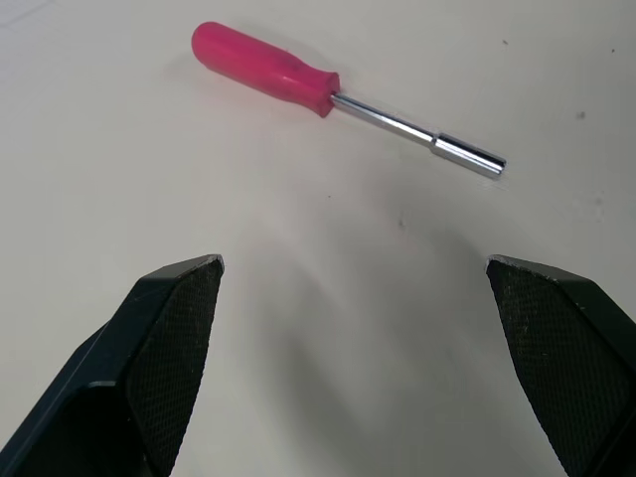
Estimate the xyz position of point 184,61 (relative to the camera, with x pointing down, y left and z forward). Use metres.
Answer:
(-0.100, 0.076, 0.220)

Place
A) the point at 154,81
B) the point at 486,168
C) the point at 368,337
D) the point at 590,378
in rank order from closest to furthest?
the point at 590,378
the point at 368,337
the point at 486,168
the point at 154,81

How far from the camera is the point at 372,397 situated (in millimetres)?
137

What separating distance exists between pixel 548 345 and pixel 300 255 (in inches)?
4.11

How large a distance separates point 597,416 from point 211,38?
0.705ft

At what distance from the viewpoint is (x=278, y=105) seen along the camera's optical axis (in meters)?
0.200

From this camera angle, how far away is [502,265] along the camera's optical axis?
92mm

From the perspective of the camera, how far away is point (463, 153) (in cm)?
17.5

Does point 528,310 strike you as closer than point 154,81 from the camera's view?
Yes

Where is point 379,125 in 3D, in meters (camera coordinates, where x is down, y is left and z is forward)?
(-0.054, -0.029, 0.188)

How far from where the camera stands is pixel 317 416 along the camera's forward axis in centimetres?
13.6

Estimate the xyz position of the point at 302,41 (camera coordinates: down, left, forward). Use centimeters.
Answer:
(-11.0, 0.9, 21.9)

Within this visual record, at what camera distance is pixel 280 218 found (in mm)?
173

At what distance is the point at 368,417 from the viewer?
13.4 cm

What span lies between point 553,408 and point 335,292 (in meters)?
0.092

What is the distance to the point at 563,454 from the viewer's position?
69 mm

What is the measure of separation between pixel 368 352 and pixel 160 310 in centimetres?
9.6

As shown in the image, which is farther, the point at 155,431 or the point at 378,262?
the point at 378,262

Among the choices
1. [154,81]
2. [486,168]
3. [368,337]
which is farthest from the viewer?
[154,81]

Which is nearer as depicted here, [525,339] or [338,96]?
[525,339]

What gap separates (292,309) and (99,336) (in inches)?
3.80

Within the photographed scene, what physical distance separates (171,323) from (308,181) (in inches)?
4.80

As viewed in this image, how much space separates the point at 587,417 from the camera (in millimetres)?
64
